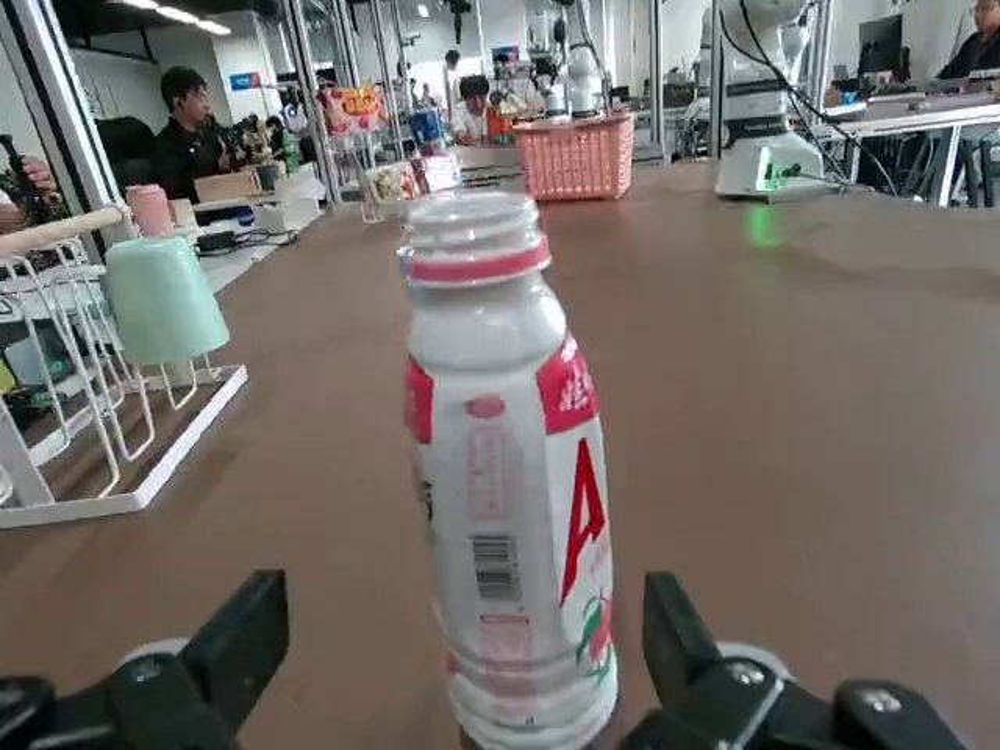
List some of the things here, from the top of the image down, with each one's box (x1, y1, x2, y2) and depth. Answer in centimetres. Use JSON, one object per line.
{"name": "pink plastic basket", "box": [514, 114, 634, 200], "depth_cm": 137.5}
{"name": "pink cup", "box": [127, 184, 173, 238], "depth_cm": 155.8}
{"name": "white plastic bottle", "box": [400, 192, 617, 750], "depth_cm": 16.1}
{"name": "mint green cup", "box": [105, 238, 230, 366], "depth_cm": 43.5}

